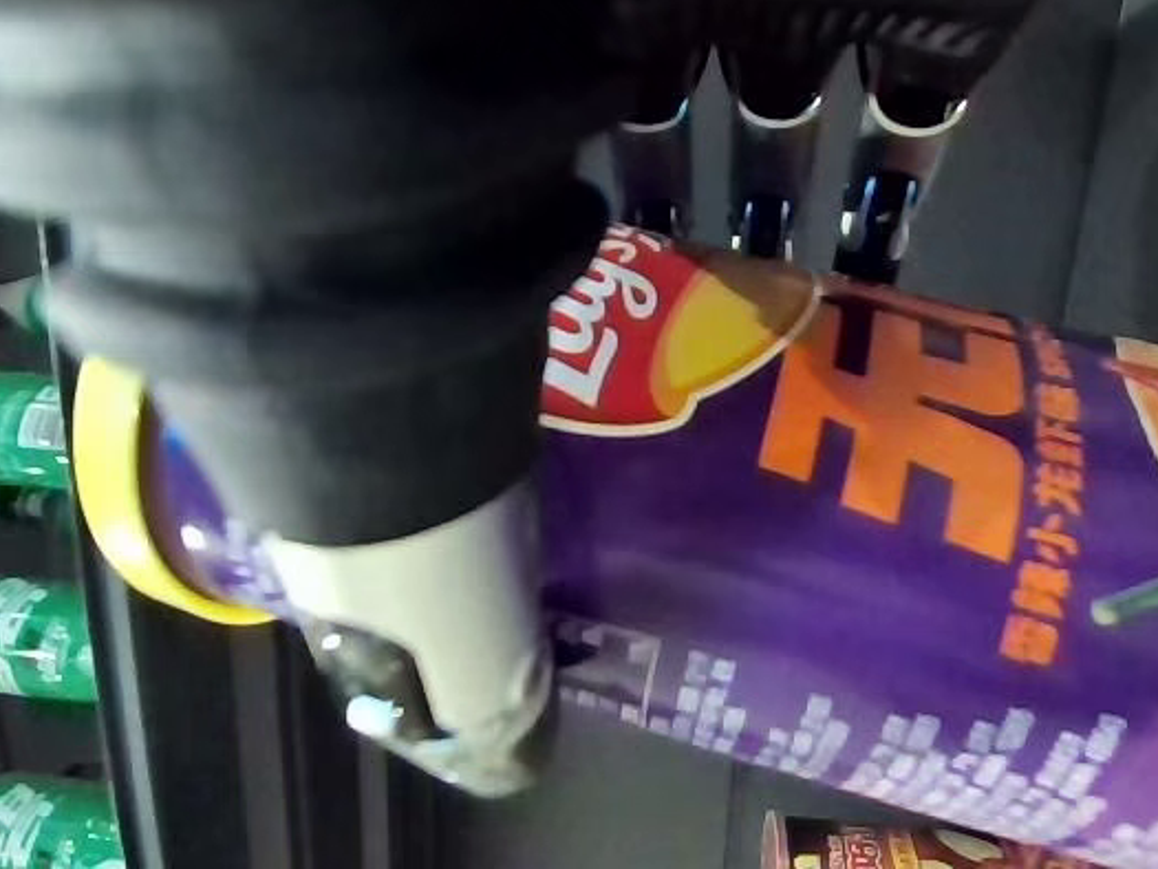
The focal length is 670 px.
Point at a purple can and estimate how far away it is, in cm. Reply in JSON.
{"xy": [956, 539], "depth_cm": 9.2}
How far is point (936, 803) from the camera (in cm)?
9.8
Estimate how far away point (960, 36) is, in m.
0.08
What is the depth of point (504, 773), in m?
0.09
